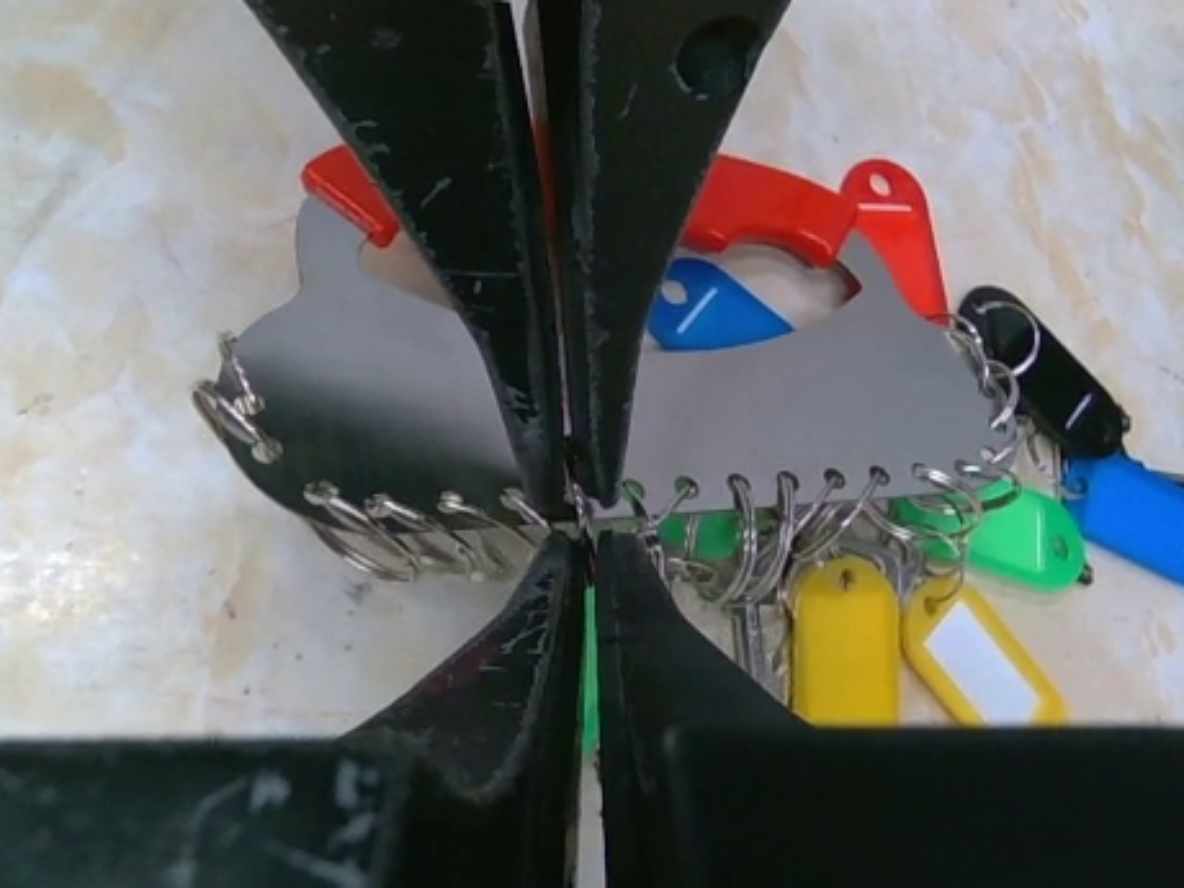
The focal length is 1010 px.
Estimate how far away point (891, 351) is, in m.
0.188
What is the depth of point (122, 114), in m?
0.185
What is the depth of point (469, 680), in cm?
9.0
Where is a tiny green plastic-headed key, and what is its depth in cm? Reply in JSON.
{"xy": [1028, 539], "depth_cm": 21.6}
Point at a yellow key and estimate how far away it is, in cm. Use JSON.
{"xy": [845, 608], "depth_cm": 19.3}
